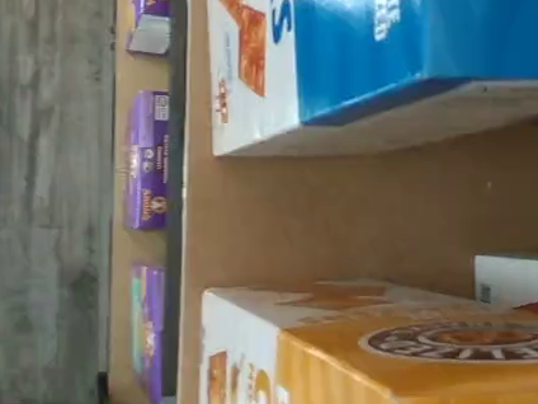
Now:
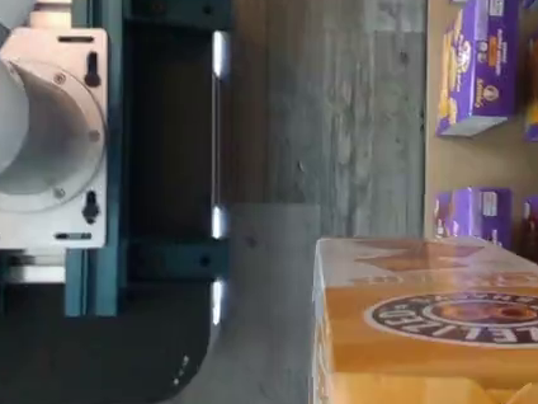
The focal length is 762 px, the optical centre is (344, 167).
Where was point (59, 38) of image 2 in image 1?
out of view
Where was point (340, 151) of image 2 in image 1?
[21, 70]
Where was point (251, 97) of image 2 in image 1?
out of view
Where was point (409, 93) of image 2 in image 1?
[102, 10]
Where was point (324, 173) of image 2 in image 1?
[1, 93]
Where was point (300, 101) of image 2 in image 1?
out of view
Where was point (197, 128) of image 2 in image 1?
out of view
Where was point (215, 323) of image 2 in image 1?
out of view
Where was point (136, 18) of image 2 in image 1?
out of view
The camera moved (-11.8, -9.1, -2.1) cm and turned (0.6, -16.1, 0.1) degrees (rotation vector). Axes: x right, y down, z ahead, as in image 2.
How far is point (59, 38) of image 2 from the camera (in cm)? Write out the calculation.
Match in image 1: out of view, so can't triangulate
Estimated depth ~ 66.2 cm
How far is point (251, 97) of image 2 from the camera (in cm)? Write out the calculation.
Match in image 1: out of view, so can't triangulate
Estimated depth ~ 107.6 cm
